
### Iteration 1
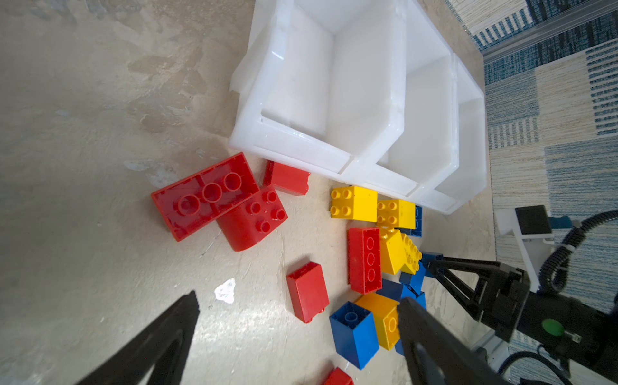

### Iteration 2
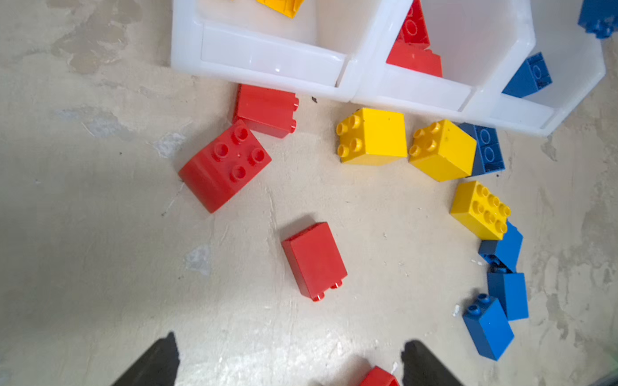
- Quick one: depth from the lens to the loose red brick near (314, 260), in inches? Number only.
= 7.7
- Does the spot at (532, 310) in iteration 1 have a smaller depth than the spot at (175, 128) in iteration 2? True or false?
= false
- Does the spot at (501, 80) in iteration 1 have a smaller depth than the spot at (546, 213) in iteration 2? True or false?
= false
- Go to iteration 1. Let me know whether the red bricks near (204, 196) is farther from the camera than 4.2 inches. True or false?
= true
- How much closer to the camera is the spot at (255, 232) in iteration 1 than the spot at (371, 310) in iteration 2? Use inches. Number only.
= 2.4
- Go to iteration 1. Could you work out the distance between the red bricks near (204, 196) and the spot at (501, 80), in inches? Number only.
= 36.0
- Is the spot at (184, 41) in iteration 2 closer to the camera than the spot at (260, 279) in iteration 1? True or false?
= true
